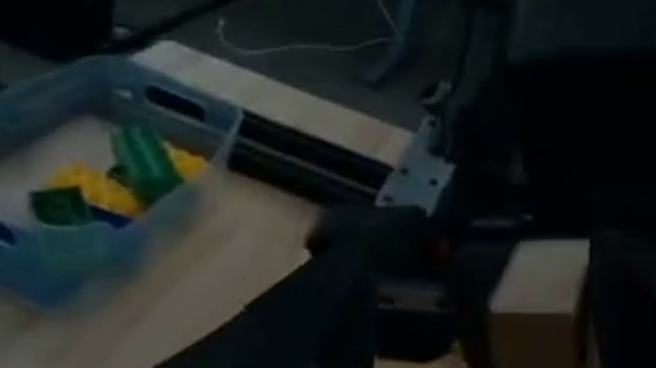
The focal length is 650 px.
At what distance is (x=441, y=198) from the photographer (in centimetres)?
58.7

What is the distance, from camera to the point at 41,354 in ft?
1.363

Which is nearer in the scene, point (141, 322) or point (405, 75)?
point (141, 322)

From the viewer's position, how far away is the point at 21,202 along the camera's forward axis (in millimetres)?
518

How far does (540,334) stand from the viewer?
0.099m

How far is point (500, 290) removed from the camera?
4.21 inches

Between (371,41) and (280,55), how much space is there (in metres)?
0.526

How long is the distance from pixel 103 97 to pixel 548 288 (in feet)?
1.908

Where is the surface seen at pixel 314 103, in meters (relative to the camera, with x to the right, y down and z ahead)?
(-0.012, -0.090, 0.735)

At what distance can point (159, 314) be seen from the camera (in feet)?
1.494

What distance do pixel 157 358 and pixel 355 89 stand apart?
7.378ft

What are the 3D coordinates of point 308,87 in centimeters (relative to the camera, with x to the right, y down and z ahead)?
(-6.6, -37.6, 254.9)

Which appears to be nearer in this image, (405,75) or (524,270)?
(524,270)

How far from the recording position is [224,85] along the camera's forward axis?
72.3cm

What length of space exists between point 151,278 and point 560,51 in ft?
1.287

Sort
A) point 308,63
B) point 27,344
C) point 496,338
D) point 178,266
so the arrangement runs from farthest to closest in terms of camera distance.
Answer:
point 308,63
point 178,266
point 27,344
point 496,338

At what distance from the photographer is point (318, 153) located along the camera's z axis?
628mm

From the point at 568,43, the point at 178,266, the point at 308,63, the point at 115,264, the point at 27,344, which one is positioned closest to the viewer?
the point at 568,43

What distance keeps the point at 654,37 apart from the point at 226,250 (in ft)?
1.378

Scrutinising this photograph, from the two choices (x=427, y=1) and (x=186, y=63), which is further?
(x=427, y=1)

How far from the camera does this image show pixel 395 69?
9.287 ft

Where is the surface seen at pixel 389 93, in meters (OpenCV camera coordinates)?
(0.255, -0.370, 2.642)

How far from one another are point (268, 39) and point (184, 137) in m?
2.311
